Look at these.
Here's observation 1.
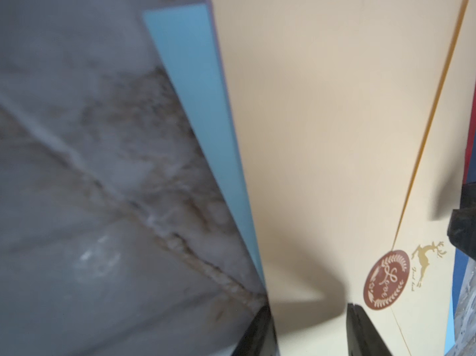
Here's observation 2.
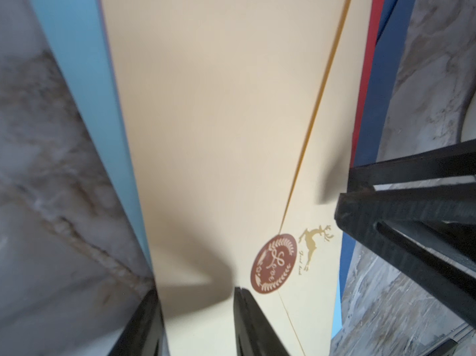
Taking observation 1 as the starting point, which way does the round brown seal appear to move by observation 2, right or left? Left.
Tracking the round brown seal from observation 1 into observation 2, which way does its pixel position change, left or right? Left.
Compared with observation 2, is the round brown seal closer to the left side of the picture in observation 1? No.
